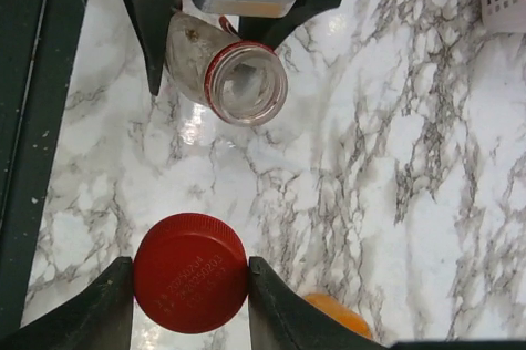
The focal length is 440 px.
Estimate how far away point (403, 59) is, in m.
0.474
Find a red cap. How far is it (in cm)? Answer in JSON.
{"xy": [191, 270], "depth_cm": 13.7}
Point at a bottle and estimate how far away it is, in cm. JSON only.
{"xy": [233, 74], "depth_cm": 20.5}
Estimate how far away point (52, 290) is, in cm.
42.6
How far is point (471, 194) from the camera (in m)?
0.514
